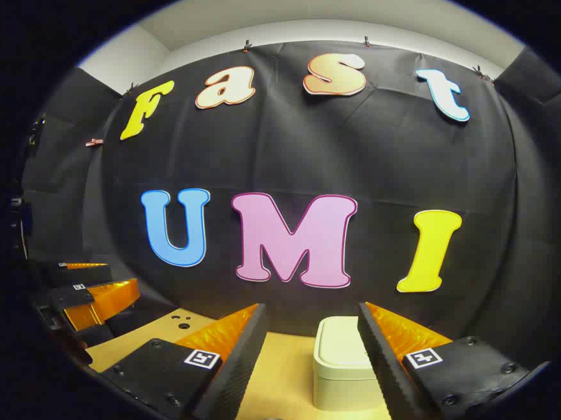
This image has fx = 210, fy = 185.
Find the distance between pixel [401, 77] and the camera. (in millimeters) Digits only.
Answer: 424
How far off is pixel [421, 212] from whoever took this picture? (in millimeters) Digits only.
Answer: 451
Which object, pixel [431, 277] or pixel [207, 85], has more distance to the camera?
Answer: pixel [207, 85]
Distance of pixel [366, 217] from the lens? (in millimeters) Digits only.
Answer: 494
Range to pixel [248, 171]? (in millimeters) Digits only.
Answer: 557
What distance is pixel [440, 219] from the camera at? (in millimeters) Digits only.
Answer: 437
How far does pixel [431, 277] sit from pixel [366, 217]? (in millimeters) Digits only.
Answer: 311
